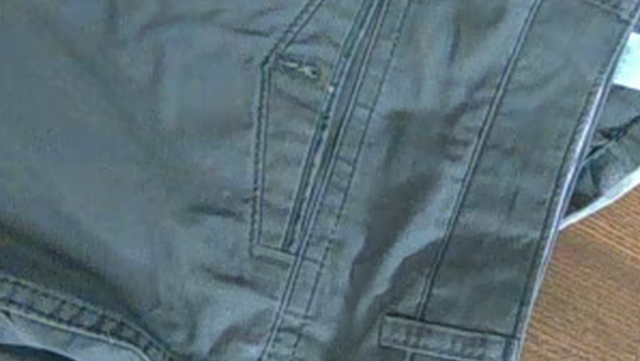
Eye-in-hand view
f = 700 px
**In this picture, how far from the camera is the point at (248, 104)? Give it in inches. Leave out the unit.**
10.4

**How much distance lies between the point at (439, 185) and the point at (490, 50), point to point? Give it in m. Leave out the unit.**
0.057

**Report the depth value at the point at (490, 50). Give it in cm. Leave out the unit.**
26.8

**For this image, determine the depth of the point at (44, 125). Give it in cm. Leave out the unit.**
26.0

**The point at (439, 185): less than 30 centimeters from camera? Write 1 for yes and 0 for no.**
1

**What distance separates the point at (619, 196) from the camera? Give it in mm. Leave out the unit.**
320

